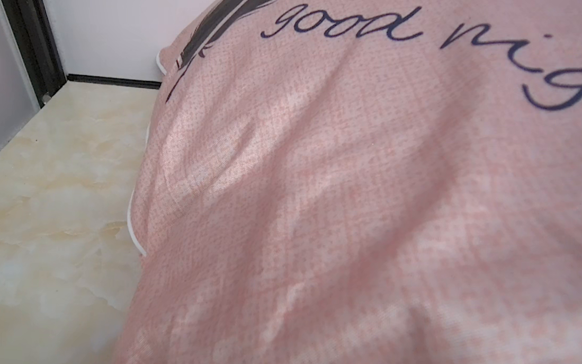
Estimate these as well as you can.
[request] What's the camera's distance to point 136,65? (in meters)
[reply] 0.450 m.
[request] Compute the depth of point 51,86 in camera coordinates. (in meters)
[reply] 0.421 m.
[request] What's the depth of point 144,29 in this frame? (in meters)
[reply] 0.427 m.
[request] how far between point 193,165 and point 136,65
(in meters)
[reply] 0.371 m.
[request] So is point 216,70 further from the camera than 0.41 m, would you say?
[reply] No.
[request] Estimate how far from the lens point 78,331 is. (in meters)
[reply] 0.185 m.
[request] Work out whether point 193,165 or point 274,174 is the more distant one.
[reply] Point 193,165.
